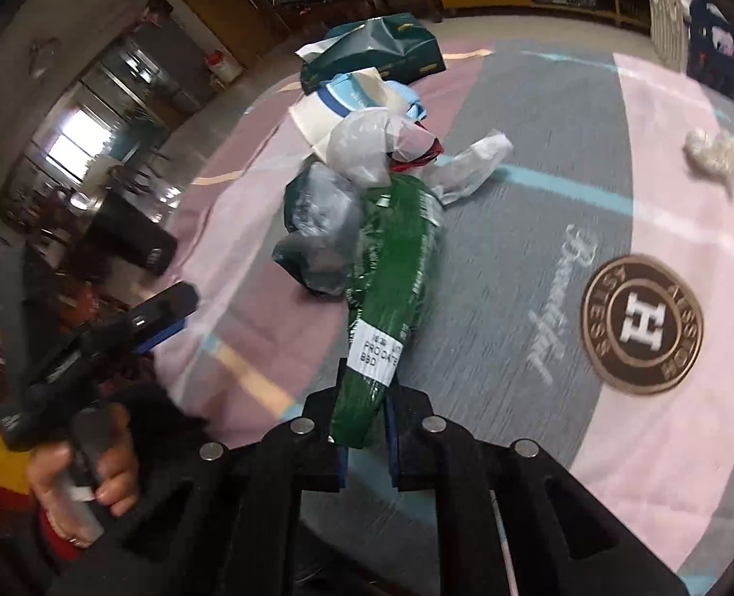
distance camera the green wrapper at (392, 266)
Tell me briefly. Roughly 10.7 cm.
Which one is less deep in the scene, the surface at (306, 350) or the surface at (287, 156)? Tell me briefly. Going with the surface at (306, 350).
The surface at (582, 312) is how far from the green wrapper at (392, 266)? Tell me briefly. Estimated: 10.6 cm.
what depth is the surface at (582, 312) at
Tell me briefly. 12.7 cm, roughly.
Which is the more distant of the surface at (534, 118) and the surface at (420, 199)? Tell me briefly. The surface at (534, 118), I'd say.
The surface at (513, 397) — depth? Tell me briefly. It's about 12.9 cm away.
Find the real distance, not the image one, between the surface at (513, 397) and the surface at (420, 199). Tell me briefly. approx 10.3 cm
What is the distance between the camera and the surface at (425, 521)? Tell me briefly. 11.9 cm from the camera.
